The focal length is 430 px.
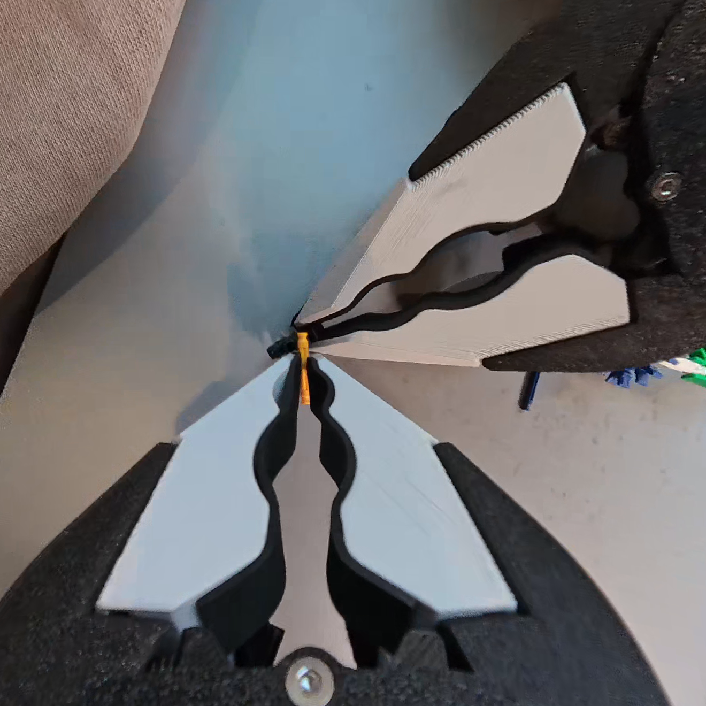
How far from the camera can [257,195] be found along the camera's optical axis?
172 millimetres

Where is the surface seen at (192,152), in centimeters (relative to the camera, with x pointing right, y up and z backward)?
(-6.1, 7.2, -16.4)

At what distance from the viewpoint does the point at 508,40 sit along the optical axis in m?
0.21

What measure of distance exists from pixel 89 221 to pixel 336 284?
91 millimetres

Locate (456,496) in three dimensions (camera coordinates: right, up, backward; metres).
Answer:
(0.020, -0.028, -0.083)

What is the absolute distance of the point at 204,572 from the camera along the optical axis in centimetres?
6.3

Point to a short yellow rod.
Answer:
(304, 375)

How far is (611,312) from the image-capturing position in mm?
131

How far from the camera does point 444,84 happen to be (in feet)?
0.66

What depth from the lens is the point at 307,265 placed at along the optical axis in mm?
178

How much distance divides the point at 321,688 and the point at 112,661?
28mm

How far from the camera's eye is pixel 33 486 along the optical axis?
13.9 centimetres

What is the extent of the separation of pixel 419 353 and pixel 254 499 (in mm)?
86

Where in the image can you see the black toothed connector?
(284, 343)

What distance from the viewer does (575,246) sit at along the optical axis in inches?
5.10
